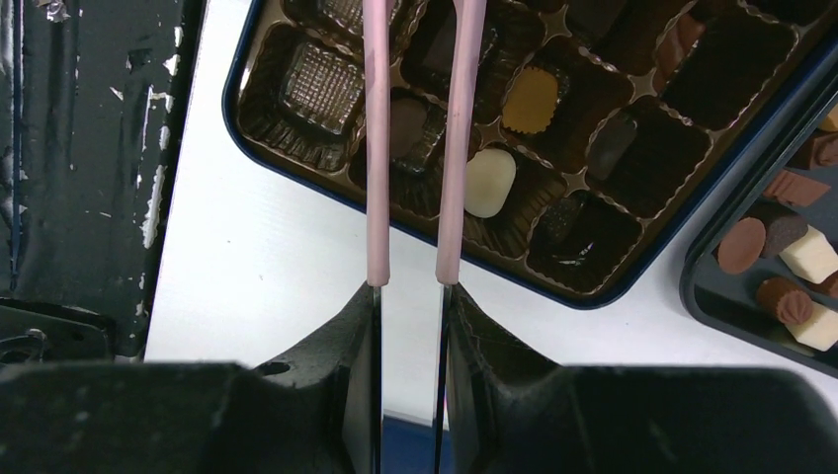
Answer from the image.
What does the chocolate at (784, 298) measure across (centimetres)? Roughly is fine. Number only.
2
Pick the nearer of the chocolate at (784, 298) and the dark tray at (294, 81).
dark tray
Measure the dark tray at (294, 81) to the chocolate at (784, 298), straight line. I need it in centimetres. Roughly is fine. Number only.
31
What's the overall length of the chocolate at (784, 298) (centimetres)? Roughly is fine. Number only.
4
